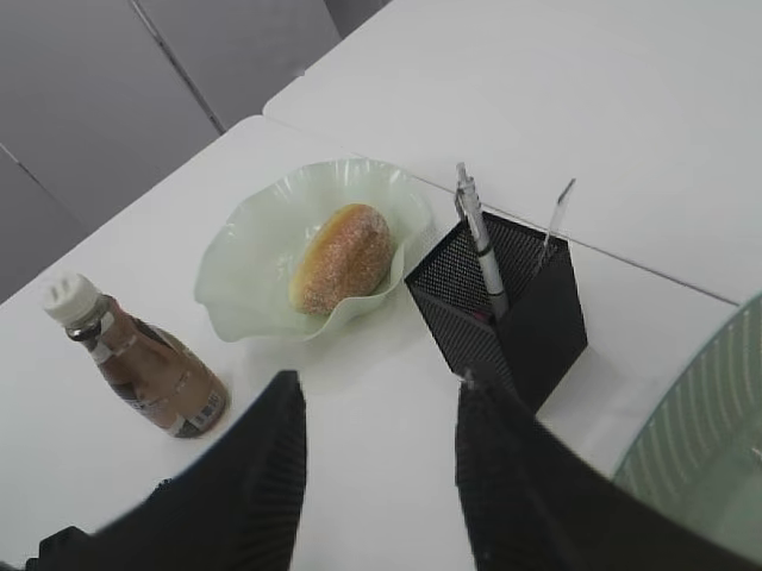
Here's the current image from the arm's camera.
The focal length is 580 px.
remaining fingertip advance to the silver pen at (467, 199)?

That'd be 24.7 cm.

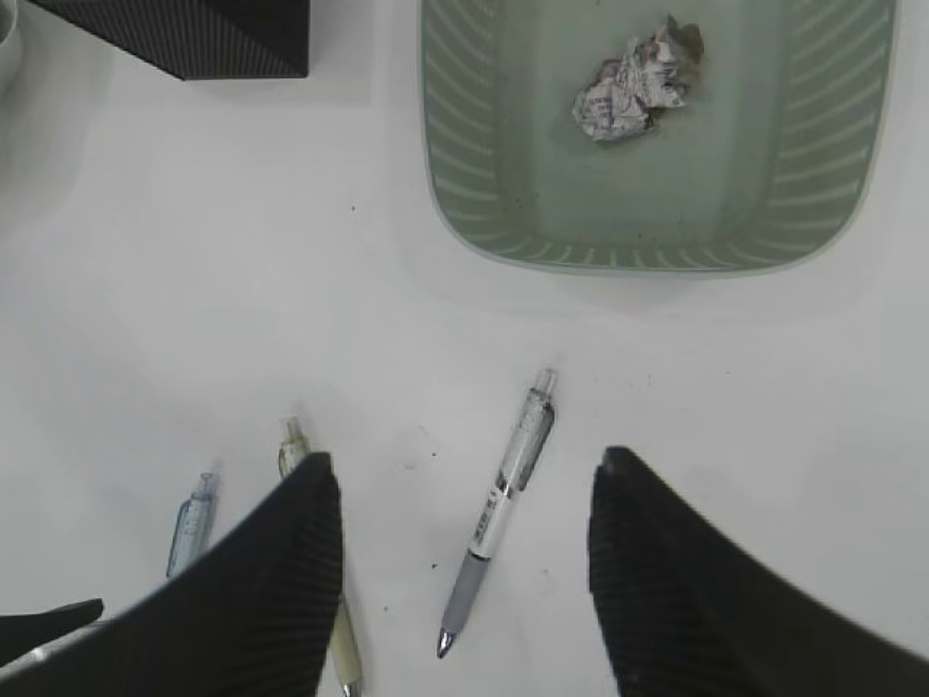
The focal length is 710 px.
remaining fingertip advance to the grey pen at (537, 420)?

That'd be 18.4 cm.

